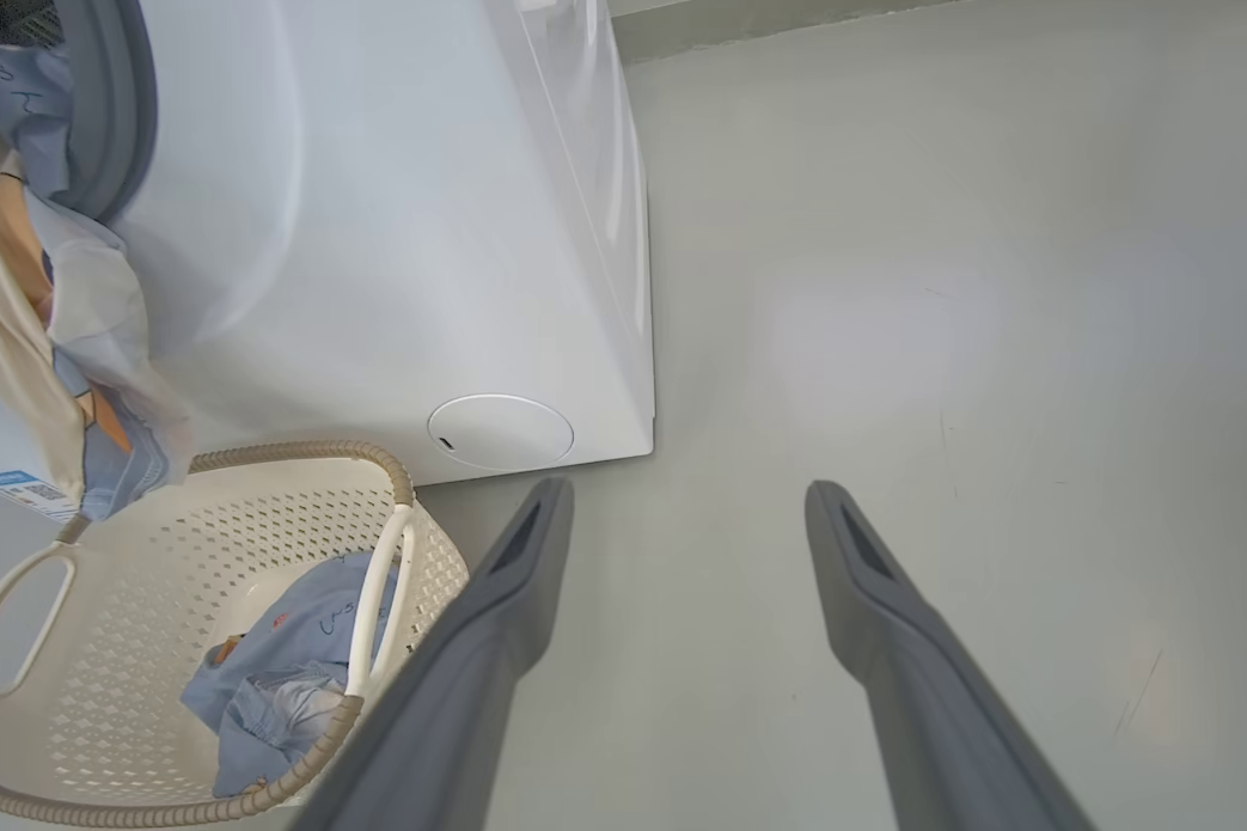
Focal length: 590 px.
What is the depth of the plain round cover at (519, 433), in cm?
43.1
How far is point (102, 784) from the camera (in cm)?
34.2
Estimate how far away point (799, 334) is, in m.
0.53
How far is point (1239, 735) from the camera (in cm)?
31.7
